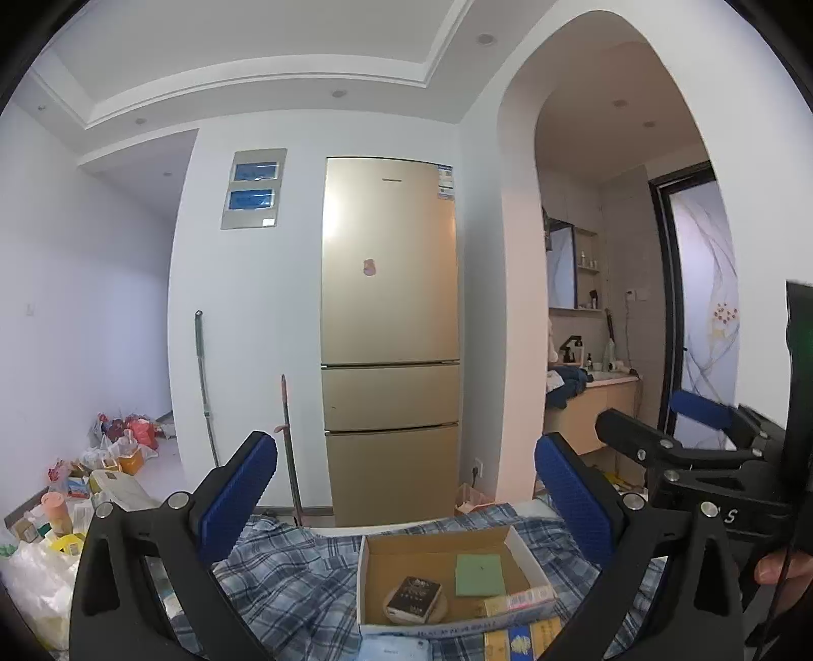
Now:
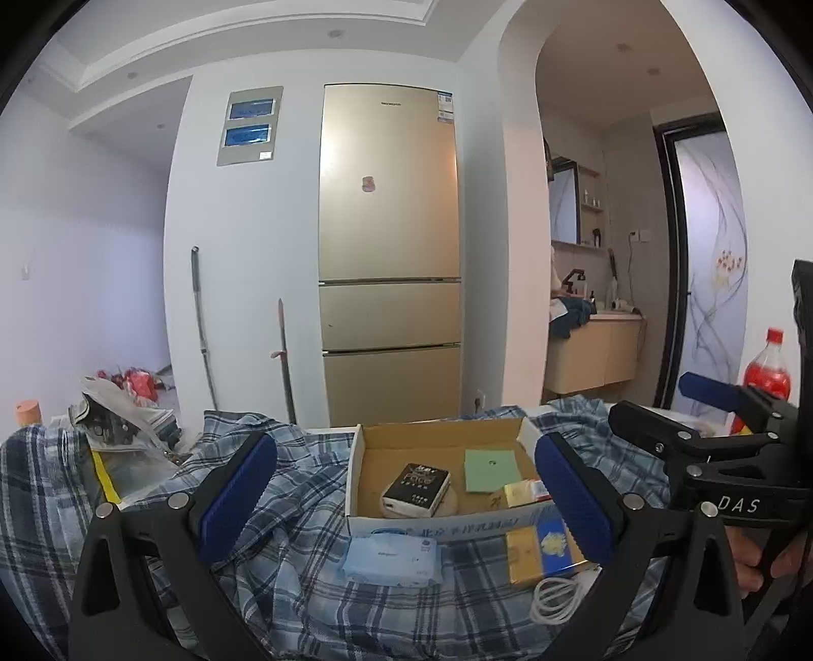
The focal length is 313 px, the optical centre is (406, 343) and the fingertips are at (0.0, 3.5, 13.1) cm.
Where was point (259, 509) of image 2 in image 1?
[285, 612]
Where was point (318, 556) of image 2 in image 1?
[335, 649]
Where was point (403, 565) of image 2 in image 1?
[402, 658]
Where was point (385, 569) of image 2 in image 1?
out of view
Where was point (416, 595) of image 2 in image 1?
out of view
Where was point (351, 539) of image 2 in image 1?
[362, 639]
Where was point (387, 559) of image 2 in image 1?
[390, 655]
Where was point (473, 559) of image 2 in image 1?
[458, 651]
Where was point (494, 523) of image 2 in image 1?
[475, 626]
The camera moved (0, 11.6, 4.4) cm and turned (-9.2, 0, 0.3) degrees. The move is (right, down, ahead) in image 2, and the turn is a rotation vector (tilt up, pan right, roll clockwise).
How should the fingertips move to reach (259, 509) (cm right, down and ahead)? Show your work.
In image 1: (285, 612)
Lens distortion: too large to triangulate
Depth by eye ≈ 24.9 cm
Right of the camera ≈ -14.3 cm
Down from the camera ≈ 16.2 cm
From the fingertips = (right, down, depth) - fingertips = (-14.3, 16.2, 24.9) - (0.0, 3.5, 13.1) = (-14.3, 12.7, 11.8) cm
Would the fingertips close on that exact spot? no
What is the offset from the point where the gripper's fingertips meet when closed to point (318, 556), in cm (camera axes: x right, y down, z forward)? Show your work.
In image 1: (335, 649)
Lens distortion: too large to triangulate
Depth by eye ≈ 22.3 cm
Right of the camera ≈ -7.8 cm
Down from the camera ≈ 18.9 cm
From the fingertips = (right, down, depth) - fingertips = (-7.8, 18.9, 22.3) - (0.0, 3.5, 13.1) = (-7.8, 15.4, 9.2) cm
Would the fingertips close on that exact spot? no
